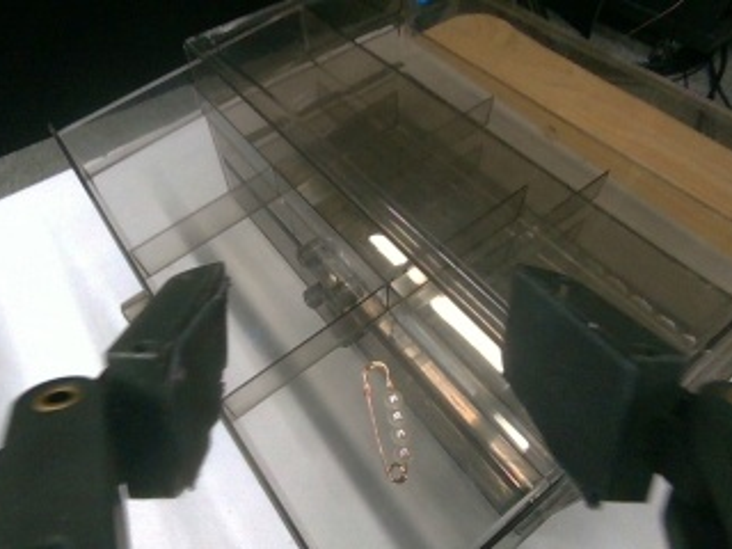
Input: Depth ordering question: the spot at column 703, row 355 in front of the spot at column 271, row 332 relative to the camera?
Output: yes
Input: So which is further, the spot at column 145, row 408 or the spot at column 14, row 161?
Output: As for the spot at column 145, row 408 and the spot at column 14, row 161, the farther away is the spot at column 14, row 161.
Input: Compare the depth of the spot at column 600, row 460 and the spot at column 348, row 460; which is closer to the camera?
Output: Of the spot at column 600, row 460 and the spot at column 348, row 460, nearest the camera position is the spot at column 600, row 460.
Input: Estimate the camera's range to the spot at column 367, row 49. (Unit: metres)
Output: The spot at column 367, row 49 is at a depth of 0.239 meters.
Input: Now find how far the spot at column 14, row 161 is from the spot at column 271, row 332. (Unit: metres)
Output: The Euclidean distance from the spot at column 271, row 332 to the spot at column 14, row 161 measures 1.363 meters.
